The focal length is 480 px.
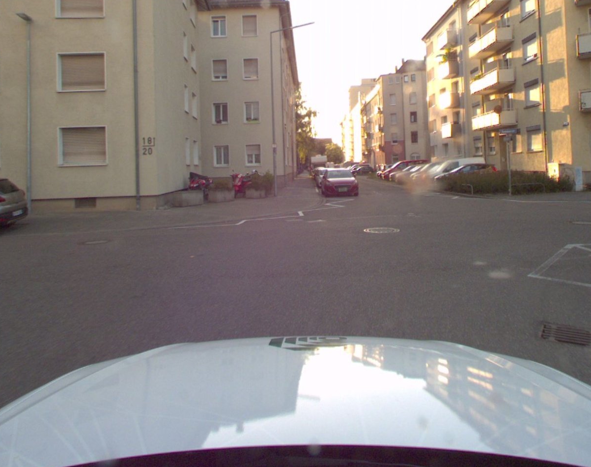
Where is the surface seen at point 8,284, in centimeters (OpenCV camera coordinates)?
(-391, 65, 671)

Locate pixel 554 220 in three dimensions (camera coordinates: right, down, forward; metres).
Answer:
(6.26, -0.34, 11.55)

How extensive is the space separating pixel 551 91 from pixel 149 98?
2233 cm

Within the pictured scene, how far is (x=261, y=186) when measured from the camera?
76.9 feet

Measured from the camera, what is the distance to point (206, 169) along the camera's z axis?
34.3m

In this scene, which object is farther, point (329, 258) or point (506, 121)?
point (506, 121)

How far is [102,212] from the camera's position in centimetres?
1805

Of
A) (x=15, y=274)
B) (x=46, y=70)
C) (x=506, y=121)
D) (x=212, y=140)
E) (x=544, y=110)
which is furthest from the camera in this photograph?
(x=212, y=140)

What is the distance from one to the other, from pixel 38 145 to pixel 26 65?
2958 millimetres

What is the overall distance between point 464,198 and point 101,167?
1585 centimetres

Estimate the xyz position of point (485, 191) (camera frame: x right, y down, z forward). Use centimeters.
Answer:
(894, -201, 2233)

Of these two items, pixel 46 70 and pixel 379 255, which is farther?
pixel 46 70

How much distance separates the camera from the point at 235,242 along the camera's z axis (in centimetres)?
990

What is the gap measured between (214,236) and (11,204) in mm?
7146

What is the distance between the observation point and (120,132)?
691 inches

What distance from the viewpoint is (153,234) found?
42.3ft

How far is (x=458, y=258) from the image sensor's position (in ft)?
25.2

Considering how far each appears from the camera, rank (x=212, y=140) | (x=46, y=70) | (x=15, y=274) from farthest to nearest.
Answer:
(x=212, y=140), (x=46, y=70), (x=15, y=274)

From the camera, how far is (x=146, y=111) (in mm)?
17517

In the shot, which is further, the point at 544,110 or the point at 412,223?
the point at 544,110

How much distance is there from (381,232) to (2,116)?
49.2 feet

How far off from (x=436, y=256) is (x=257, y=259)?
294 centimetres

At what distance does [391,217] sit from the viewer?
13782 mm
